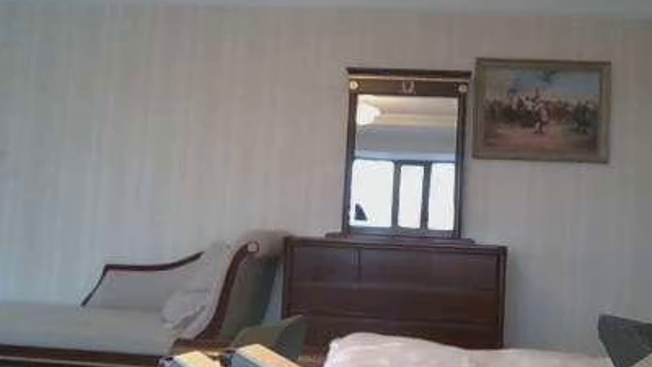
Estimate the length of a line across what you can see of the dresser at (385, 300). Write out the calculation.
True size ≈ 113.4 cm
Opposite edges: (282, 300), (502, 300)
Apparent size = 502 - 282 = 220 px
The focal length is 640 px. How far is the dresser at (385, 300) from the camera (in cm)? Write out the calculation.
Depth = focal length * true size / apparent size = 640 * 113.4 / 220 = 329.9 cm
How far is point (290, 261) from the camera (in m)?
3.343
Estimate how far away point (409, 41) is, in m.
3.872
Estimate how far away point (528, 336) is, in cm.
371.4
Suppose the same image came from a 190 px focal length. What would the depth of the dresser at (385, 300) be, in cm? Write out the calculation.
Depth = focal length * true size / apparent size = 190 * 113.4 / 220 = 97.9 cm
